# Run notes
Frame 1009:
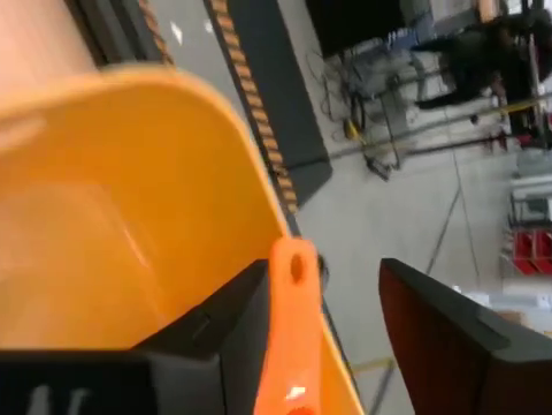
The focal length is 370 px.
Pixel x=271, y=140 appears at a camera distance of 5.3 feet.
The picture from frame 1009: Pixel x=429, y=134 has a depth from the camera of 9.6 feet.
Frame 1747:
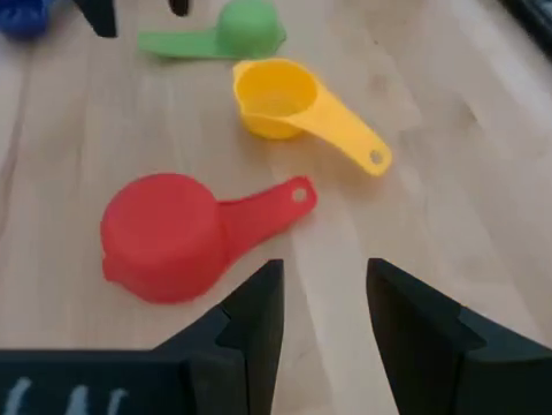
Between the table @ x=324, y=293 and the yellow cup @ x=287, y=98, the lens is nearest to the table.
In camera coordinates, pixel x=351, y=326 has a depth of 0.7 feet.
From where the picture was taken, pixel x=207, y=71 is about 1.1 feet away.
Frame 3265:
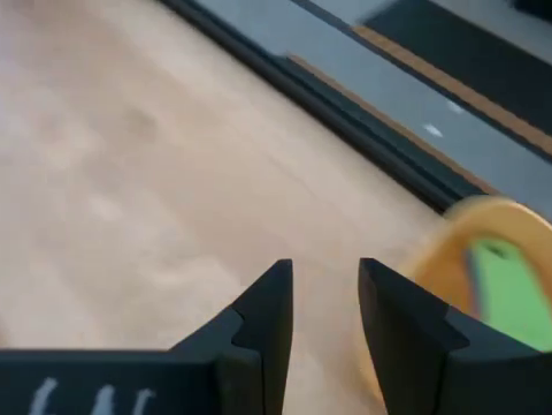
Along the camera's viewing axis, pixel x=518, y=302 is 0.7 feet out.
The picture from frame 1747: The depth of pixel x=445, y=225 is 0.9 feet.
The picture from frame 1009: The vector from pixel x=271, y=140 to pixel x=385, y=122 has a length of 4.1 feet.
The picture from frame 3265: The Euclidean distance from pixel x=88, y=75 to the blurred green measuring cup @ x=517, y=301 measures 1.4 feet.
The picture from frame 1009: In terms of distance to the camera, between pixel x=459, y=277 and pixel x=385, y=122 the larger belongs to pixel x=459, y=277.
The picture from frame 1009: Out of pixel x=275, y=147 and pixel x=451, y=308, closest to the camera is pixel x=451, y=308.
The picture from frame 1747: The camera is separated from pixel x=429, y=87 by 1.1 feet.
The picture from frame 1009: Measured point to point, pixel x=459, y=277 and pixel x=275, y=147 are 10.5 feet apart.
